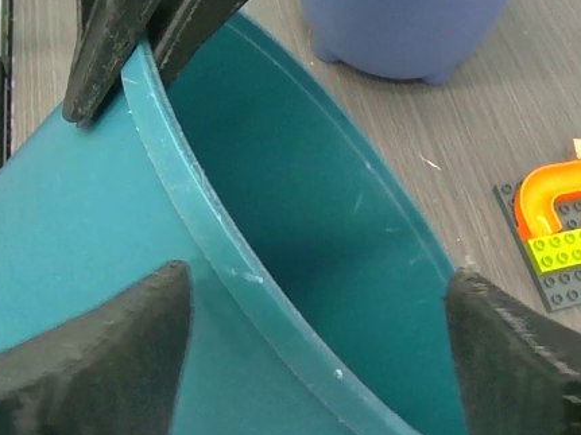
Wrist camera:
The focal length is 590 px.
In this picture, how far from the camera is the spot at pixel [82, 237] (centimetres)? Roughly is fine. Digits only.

17

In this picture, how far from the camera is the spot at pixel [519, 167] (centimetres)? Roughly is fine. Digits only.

56

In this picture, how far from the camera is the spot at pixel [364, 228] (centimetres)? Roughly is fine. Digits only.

34

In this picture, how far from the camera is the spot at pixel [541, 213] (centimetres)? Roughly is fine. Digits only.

51

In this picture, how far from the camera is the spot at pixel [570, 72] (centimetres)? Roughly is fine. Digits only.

63

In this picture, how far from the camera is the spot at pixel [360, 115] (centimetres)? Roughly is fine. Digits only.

57

